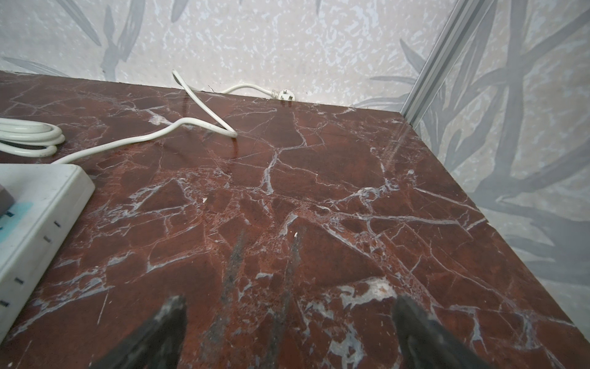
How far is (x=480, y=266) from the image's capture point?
0.214 meters

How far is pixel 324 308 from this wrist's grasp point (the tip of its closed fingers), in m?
0.090

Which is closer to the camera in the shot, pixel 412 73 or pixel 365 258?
pixel 365 258

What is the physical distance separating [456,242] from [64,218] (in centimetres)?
37.6

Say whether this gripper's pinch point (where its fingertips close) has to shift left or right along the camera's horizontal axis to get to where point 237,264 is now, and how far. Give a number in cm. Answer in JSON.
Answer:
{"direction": "left", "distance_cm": 4.2}

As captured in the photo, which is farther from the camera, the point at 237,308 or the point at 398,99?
the point at 398,99

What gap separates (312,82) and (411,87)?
212 millimetres

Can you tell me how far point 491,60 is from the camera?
12.52 inches

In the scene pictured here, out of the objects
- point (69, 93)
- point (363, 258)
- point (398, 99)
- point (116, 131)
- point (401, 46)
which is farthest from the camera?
point (398, 99)

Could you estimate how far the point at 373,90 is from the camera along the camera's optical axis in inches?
17.20

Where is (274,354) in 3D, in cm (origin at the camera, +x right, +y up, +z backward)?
(-0.9, -10.9, -14.4)

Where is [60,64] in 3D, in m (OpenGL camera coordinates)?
(-0.404, 0.203, -0.371)

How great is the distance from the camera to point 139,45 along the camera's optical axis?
14.25 inches

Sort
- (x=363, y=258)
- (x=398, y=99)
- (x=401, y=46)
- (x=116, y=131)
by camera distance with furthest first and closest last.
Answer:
(x=398, y=99) > (x=401, y=46) > (x=116, y=131) > (x=363, y=258)

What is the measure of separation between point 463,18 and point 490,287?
0.388 meters

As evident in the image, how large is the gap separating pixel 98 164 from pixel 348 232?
0.285m

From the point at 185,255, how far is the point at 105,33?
40.2 cm

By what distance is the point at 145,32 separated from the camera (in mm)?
350

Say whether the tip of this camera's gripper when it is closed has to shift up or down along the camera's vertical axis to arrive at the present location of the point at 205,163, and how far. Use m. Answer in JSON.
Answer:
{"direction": "up", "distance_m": 0.076}

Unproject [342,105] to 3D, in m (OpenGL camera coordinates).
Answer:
(0.120, 0.164, -0.452)

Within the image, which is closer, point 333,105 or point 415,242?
point 415,242

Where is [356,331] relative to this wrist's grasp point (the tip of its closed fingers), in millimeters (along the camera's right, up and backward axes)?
(54, -54, -66)

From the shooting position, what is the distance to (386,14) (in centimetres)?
35.5

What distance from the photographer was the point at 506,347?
167 mm

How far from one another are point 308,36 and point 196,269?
1.263ft

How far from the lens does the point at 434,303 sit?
0.597 feet

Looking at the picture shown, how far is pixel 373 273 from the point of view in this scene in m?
0.192
